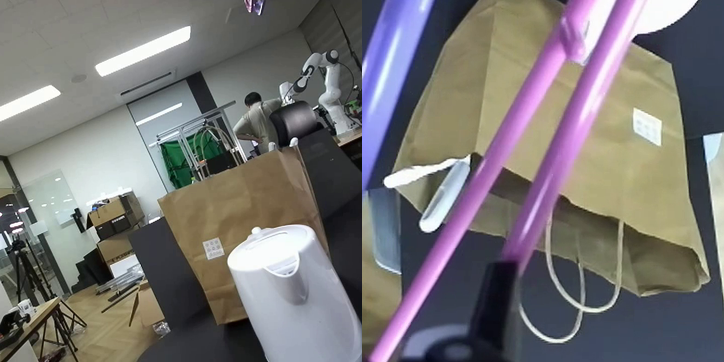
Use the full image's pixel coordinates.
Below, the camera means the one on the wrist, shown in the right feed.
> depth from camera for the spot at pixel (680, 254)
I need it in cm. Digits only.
67.0
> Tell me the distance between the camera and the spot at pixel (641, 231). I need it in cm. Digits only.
61.4
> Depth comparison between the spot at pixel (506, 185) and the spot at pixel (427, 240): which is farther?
spot at pixel (427, 240)
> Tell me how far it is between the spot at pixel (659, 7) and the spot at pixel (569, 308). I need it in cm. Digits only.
43.0
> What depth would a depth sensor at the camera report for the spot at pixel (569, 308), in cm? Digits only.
87.3
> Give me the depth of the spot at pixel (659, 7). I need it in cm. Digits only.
58.7
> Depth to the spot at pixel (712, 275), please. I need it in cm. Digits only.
89.5
